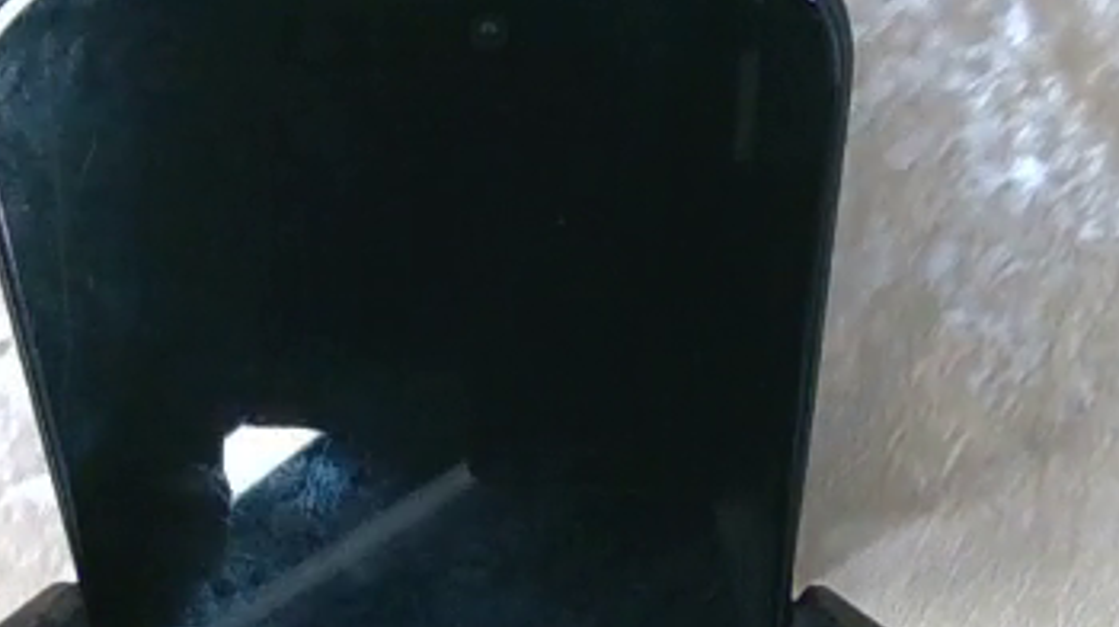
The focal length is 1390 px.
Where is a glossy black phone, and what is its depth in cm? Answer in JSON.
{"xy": [410, 161], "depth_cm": 11.3}
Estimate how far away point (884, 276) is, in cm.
13.7
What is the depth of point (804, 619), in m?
0.14
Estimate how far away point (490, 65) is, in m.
0.11
